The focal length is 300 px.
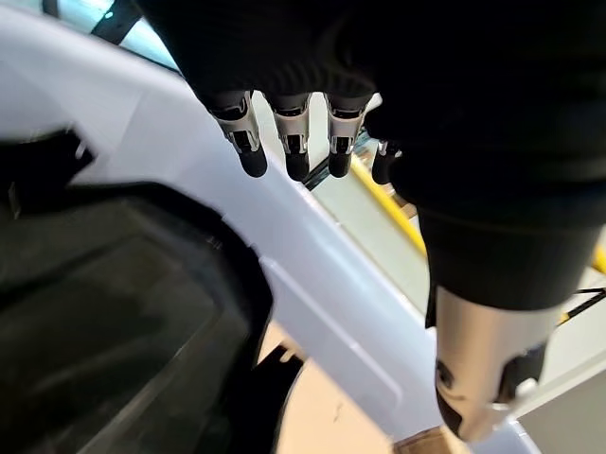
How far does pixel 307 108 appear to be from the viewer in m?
0.153

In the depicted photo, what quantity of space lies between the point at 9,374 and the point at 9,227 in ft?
0.273

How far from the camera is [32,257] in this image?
16.2 cm

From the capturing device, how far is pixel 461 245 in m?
0.064

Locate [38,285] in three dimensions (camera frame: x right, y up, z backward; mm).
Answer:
(-143, -22, -156)

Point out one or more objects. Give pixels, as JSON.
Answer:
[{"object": "box wall", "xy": [313, 275]}]

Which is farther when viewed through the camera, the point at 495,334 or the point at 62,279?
the point at 62,279

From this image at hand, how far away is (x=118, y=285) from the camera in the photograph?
0.629 ft

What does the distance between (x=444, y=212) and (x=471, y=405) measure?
5.8cm

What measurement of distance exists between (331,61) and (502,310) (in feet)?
0.219

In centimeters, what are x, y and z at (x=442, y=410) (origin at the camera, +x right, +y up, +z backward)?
(4.1, -5.2, -9.2)

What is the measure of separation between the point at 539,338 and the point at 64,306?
8.05 inches

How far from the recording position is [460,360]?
0.257ft

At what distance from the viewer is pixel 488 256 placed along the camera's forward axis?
0.061 m

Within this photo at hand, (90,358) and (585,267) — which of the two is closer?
(585,267)

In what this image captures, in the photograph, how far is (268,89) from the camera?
8.0 cm

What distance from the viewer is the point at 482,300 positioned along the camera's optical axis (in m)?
0.069

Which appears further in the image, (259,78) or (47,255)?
(47,255)
